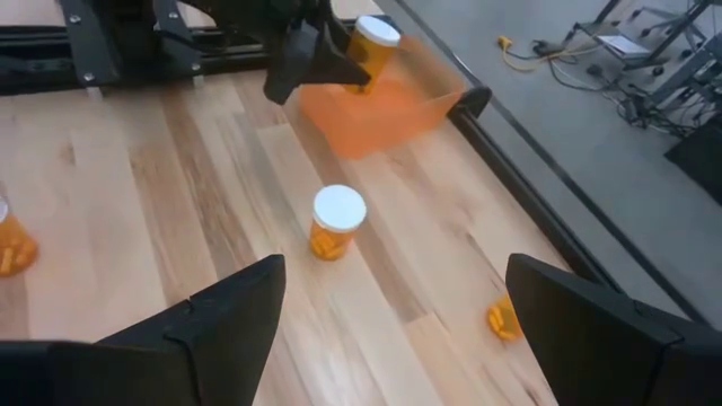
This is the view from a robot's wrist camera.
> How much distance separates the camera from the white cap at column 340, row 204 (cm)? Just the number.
31.3
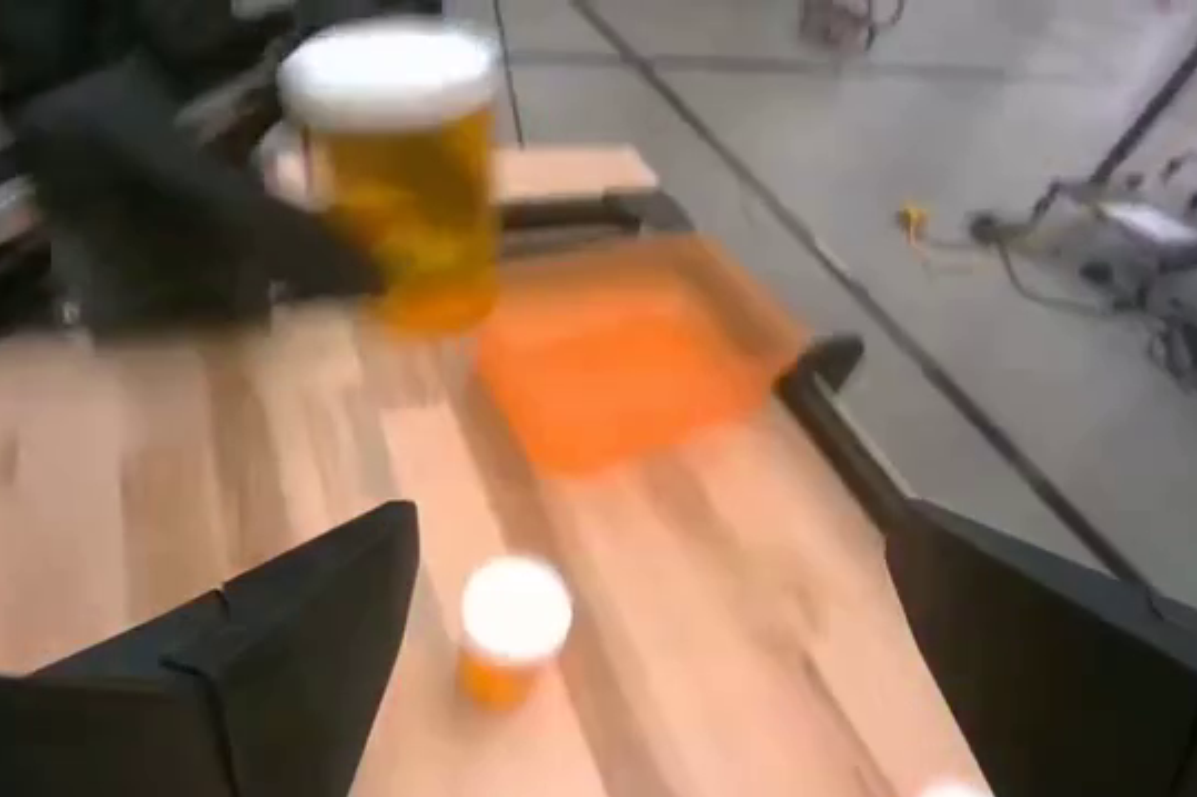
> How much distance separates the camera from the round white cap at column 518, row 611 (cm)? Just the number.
28.8
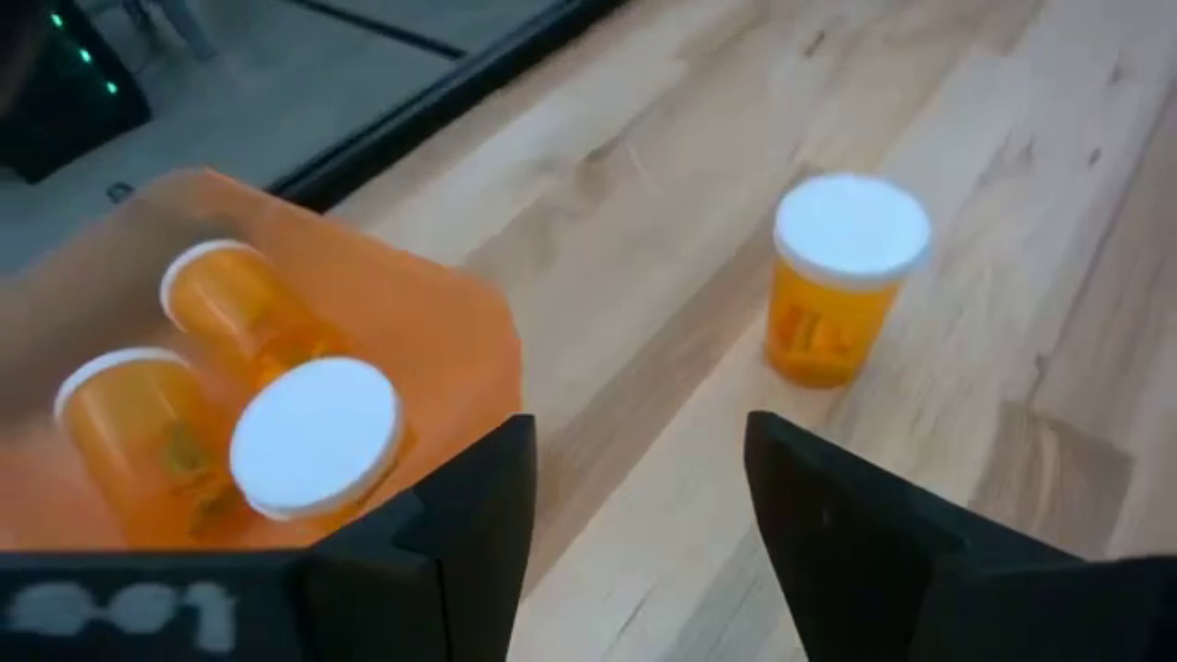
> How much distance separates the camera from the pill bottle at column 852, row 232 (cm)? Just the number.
18.1
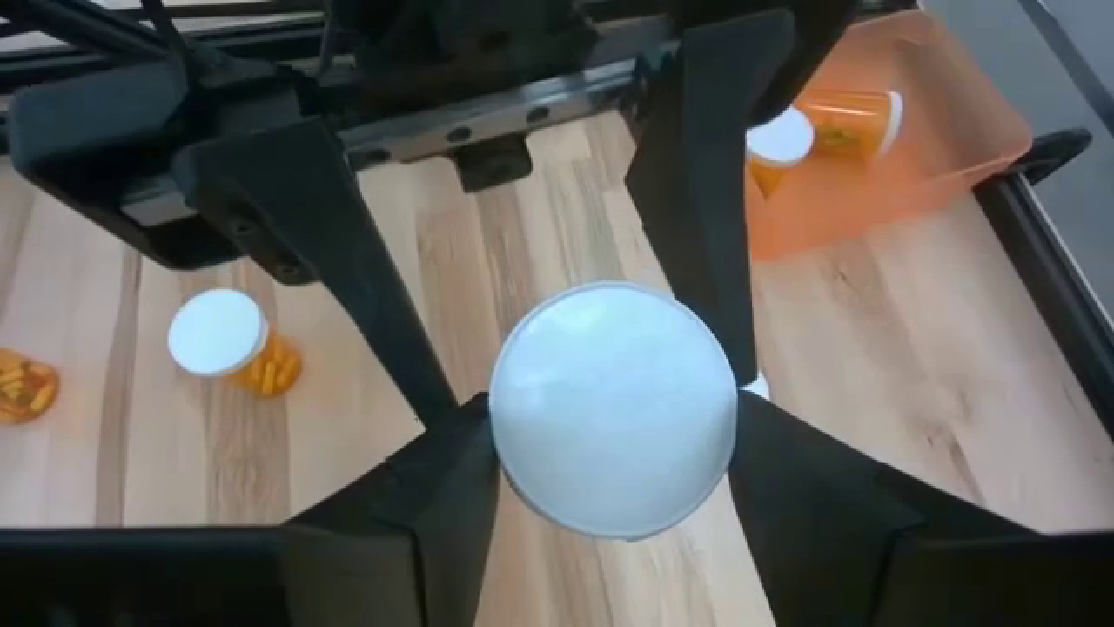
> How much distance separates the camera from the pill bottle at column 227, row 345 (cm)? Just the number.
27.9
